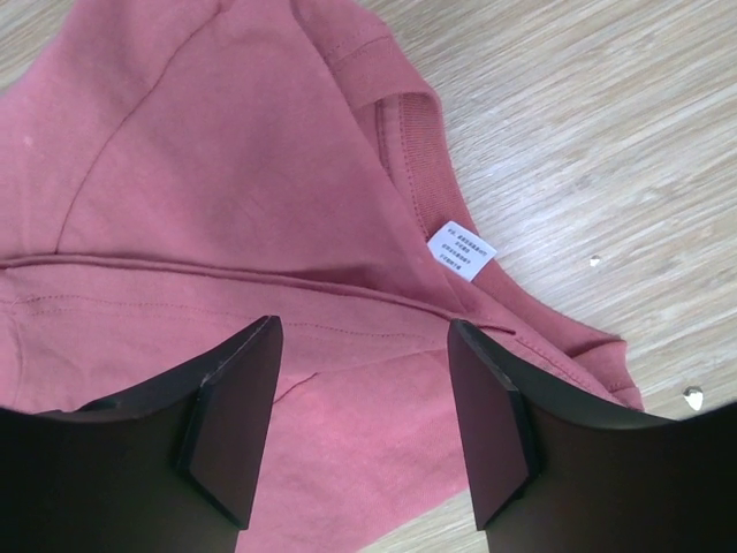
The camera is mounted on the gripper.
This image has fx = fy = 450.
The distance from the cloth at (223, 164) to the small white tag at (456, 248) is 0.10 metres.
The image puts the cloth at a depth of 0.18 metres.
